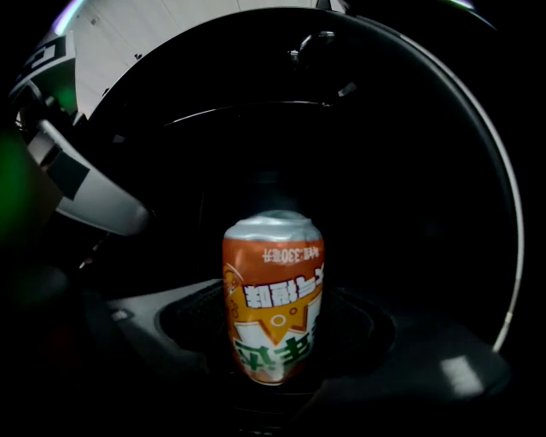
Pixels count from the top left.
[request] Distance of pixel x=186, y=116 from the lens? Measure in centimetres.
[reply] 11.5cm.
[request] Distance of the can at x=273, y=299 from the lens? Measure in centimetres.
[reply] 5.4cm.
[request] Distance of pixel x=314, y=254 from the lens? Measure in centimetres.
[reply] 6.2cm.
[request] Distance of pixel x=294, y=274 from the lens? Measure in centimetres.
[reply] 5.6cm.
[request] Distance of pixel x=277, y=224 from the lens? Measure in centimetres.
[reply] 6.4cm.
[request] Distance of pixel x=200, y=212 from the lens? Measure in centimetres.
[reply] 34.4cm.
